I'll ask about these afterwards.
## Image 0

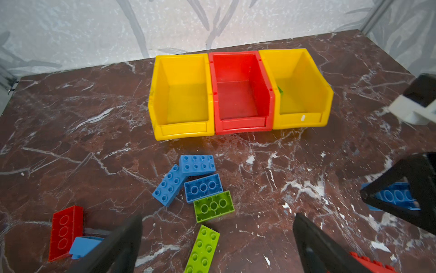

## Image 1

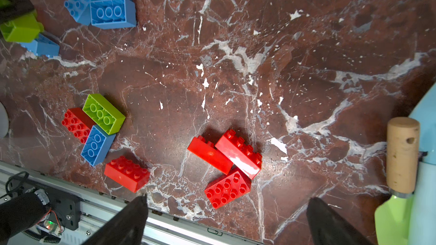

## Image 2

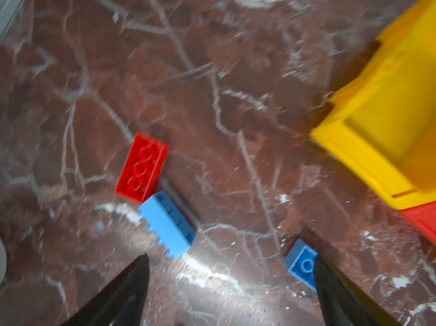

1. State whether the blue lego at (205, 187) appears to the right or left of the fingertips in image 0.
Left
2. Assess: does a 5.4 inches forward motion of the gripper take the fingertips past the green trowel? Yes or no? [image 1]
Yes
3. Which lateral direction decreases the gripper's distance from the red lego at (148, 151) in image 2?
Left
